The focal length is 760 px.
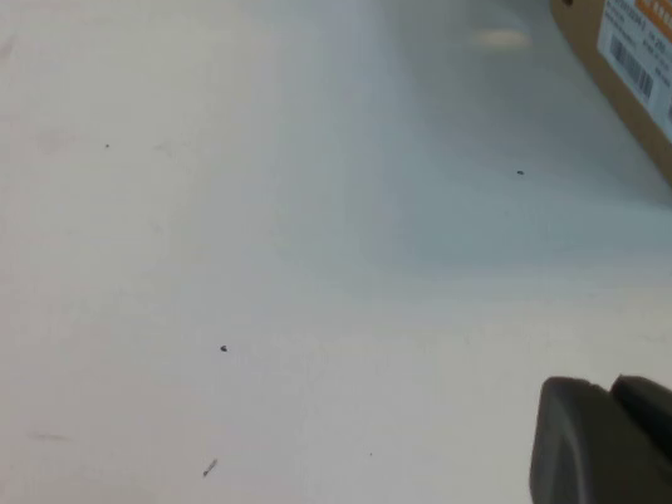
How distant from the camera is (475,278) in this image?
313 millimetres

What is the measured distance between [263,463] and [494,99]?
25.3 cm

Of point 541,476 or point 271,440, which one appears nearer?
point 541,476

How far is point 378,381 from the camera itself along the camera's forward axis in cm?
27.3

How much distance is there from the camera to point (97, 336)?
29.1 centimetres

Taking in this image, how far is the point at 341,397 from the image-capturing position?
26.8 centimetres

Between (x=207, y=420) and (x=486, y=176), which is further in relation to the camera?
(x=486, y=176)

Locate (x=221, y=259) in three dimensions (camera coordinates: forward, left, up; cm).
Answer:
(32.4, 4.9, -0.3)

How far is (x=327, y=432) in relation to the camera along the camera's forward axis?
25.6cm

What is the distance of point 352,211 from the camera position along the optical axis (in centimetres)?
34.8

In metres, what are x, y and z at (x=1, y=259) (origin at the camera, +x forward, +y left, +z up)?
(0.325, 0.144, -0.003)

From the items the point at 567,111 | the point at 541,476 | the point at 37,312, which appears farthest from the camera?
the point at 567,111

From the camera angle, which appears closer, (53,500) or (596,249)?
(53,500)

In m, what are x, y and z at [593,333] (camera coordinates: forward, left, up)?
(0.290, -0.096, -0.031)

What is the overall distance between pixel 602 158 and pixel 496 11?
16.9 cm

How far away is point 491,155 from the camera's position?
0.38 m

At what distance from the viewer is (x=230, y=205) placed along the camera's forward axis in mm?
352

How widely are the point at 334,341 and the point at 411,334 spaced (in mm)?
29

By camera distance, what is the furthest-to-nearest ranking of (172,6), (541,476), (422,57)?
(172,6) → (422,57) → (541,476)

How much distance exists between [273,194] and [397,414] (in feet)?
0.45

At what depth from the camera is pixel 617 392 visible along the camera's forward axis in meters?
0.10

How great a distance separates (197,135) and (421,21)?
179mm

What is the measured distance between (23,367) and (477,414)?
16.6 cm
